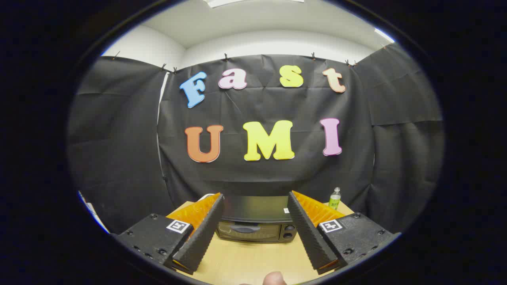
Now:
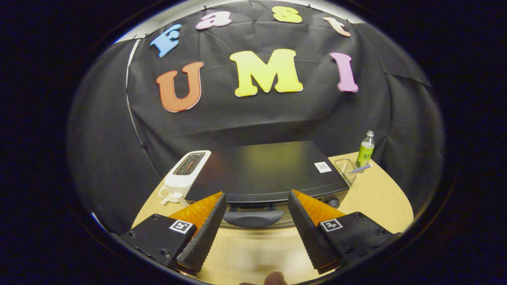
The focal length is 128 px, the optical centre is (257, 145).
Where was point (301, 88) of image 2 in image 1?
[292, 156]
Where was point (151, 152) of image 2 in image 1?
[170, 185]
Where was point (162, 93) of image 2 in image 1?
[189, 144]
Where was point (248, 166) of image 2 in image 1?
[246, 209]
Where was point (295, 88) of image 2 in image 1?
[288, 157]
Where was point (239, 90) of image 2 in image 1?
[247, 155]
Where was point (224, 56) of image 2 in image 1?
[238, 123]
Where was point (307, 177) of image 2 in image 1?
[276, 218]
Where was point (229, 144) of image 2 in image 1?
[235, 192]
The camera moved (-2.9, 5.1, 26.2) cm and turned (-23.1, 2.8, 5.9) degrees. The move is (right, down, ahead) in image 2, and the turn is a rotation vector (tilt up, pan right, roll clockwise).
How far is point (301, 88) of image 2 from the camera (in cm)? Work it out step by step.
Same point in image 1: (292, 156)
Lens distortion: too large to triangulate
Estimated depth ≈ 56.1 cm
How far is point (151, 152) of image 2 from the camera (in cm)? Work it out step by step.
Same point in image 1: (170, 185)
Lens distortion: too large to triangulate
Estimated depth ≈ 65.1 cm
